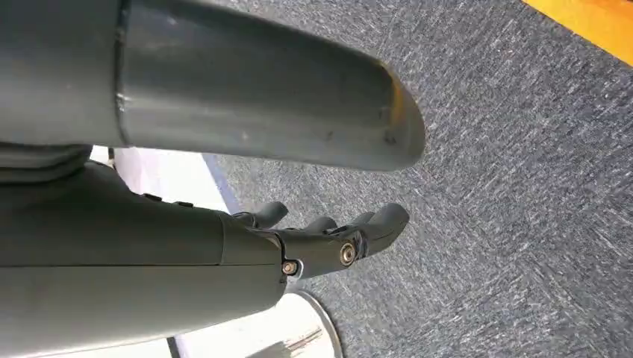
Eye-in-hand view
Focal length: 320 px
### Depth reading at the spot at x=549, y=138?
45.0 centimetres

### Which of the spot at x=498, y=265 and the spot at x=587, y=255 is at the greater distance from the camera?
The spot at x=498, y=265

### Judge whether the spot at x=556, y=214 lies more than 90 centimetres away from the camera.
No

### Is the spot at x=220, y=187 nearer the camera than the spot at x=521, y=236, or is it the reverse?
The spot at x=521, y=236

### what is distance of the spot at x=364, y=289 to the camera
77.5 centimetres

